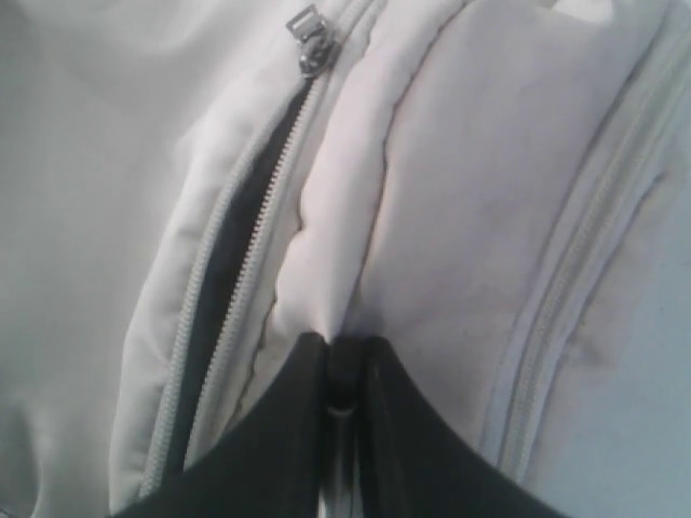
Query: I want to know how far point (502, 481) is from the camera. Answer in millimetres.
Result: 68
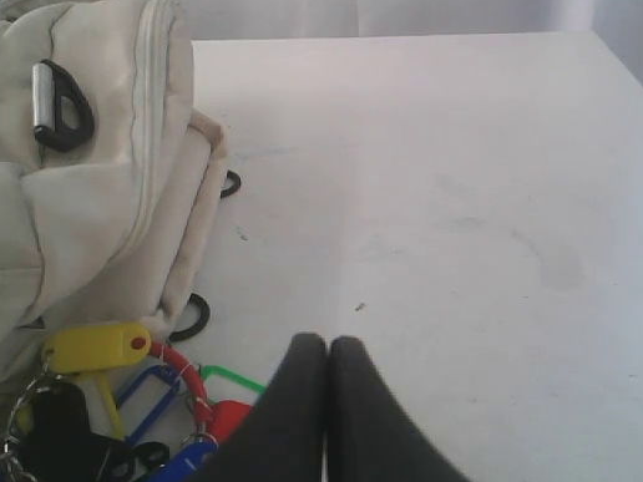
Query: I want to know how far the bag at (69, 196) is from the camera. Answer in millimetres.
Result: 238
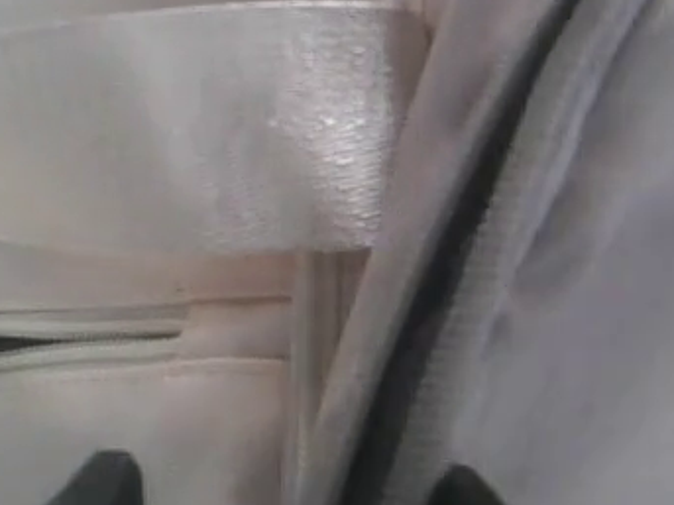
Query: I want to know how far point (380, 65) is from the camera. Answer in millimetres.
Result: 126
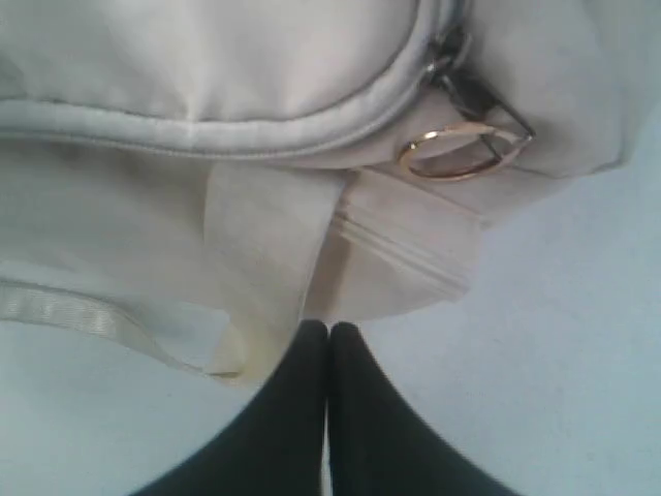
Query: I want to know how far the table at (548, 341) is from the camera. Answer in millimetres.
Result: 287
